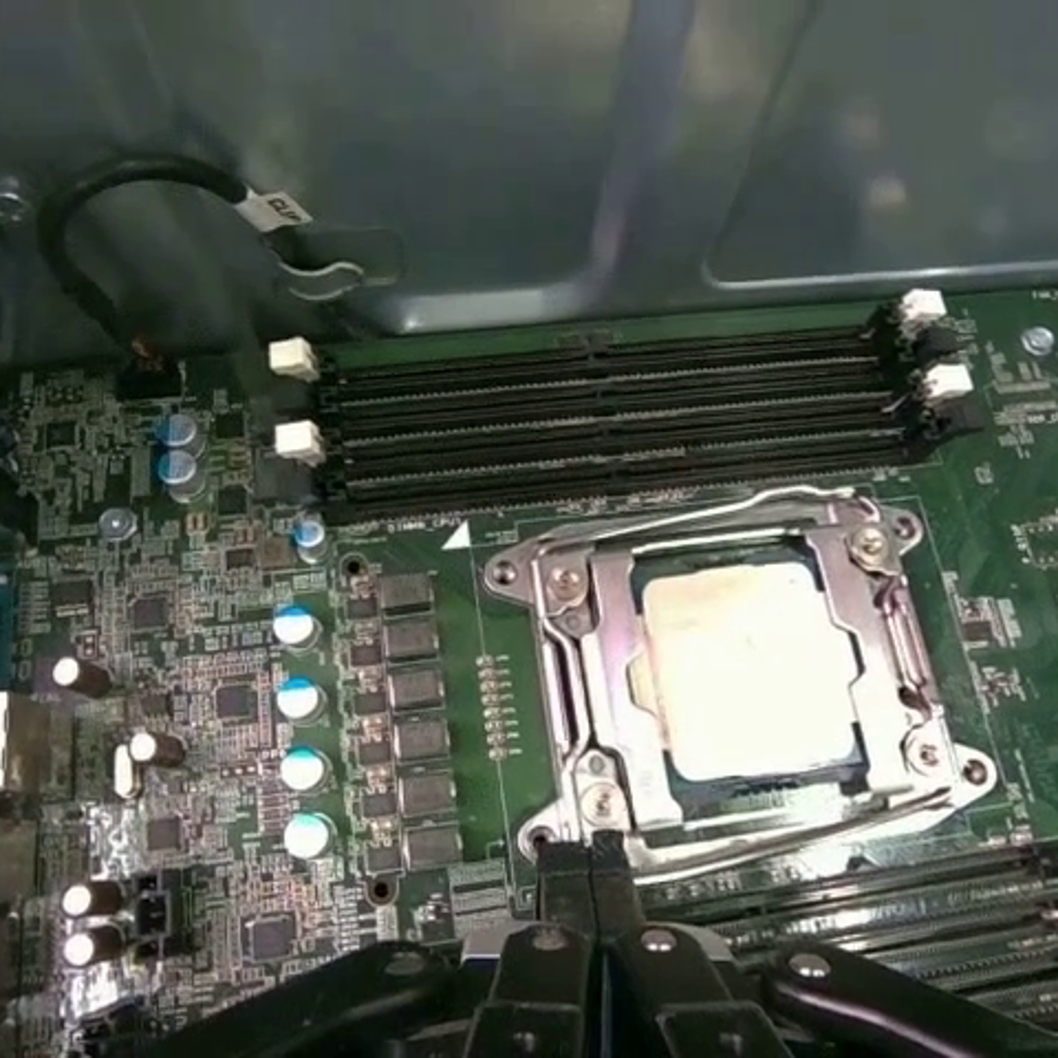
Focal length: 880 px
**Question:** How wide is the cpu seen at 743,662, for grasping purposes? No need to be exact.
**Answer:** about 0.04m

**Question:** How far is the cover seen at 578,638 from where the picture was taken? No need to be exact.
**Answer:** about 0.19m

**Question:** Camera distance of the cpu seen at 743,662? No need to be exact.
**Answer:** about 0.18m

